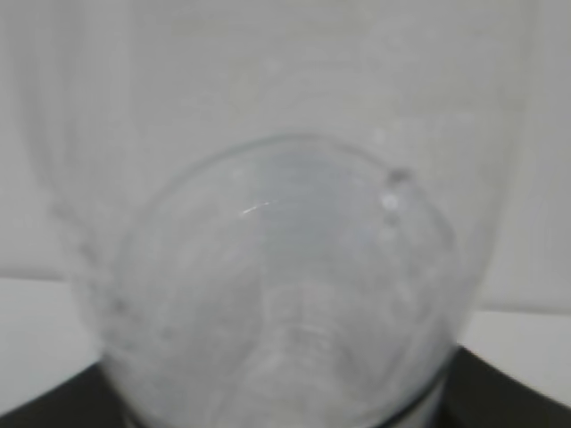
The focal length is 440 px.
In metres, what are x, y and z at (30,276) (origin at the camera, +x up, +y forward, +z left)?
(-0.082, 0.458, 0.267)

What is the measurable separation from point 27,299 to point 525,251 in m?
0.478

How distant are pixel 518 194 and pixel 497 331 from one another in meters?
0.122

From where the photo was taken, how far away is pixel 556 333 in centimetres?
37.9

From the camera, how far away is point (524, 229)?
0.409 m

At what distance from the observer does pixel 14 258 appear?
1.594 ft

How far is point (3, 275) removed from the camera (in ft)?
1.508

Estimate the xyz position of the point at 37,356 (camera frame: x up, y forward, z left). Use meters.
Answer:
(-0.130, 0.362, 0.205)

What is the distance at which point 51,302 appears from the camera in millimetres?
420

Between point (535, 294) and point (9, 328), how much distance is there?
0.489 metres

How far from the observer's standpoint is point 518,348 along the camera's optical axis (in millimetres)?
366

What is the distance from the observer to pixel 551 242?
41.0 centimetres

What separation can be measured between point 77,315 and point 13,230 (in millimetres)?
143

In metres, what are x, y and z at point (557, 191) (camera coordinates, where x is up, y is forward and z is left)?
(0.006, 0.387, -0.236)

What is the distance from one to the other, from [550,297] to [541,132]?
167 mm

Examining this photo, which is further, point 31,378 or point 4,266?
point 4,266

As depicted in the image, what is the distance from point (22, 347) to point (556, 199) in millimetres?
476

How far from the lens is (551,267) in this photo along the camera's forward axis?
420 millimetres

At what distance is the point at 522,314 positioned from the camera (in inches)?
15.86
